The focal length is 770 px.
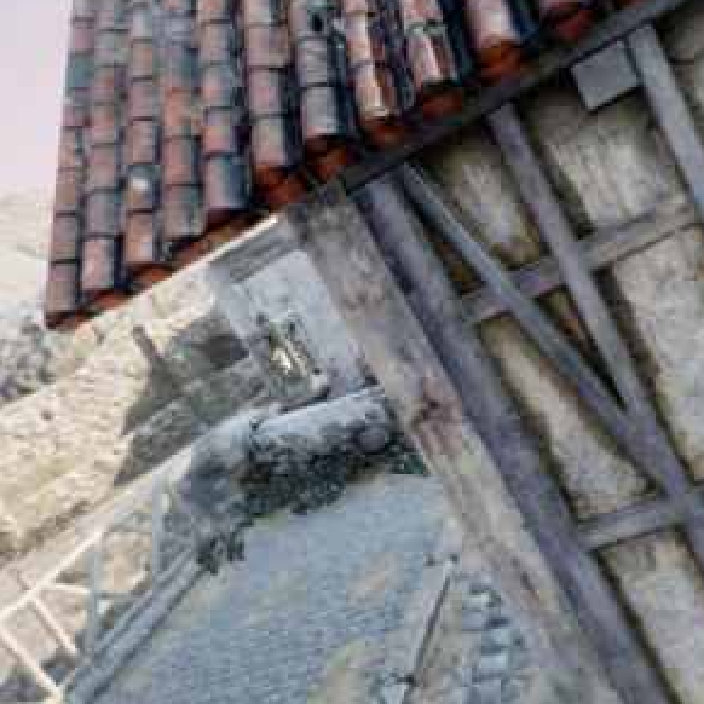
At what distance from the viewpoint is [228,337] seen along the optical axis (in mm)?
23369

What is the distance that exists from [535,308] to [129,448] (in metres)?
19.2

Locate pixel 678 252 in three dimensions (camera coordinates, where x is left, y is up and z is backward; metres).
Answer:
(-0.95, 0.28, -2.17)

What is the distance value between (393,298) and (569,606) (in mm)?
1254

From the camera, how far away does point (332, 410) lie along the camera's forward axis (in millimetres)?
10014

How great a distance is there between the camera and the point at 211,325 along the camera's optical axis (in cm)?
2352

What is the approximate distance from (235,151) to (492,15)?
2.95 feet

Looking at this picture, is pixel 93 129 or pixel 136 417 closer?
pixel 93 129

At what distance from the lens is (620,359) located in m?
2.29

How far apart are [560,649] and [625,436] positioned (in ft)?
2.94

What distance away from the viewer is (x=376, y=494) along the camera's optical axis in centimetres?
887

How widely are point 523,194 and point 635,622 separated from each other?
154 cm

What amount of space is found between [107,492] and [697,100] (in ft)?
63.7

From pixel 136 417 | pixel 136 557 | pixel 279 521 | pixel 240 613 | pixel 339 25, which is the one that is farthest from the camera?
pixel 136 417

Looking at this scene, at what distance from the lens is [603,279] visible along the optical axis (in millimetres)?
2267

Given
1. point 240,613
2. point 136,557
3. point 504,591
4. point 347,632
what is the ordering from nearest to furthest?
point 504,591
point 347,632
point 240,613
point 136,557

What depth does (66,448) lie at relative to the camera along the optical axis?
20207 millimetres

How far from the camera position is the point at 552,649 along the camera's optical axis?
2.72 m

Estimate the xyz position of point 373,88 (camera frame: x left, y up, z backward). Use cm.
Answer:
(-7, 73, -221)

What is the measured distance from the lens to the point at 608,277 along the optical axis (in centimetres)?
226

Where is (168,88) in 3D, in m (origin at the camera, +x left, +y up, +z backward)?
(0.63, 0.91, -2.85)

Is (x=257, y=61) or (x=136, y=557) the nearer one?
(x=257, y=61)

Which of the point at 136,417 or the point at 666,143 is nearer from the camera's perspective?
the point at 666,143
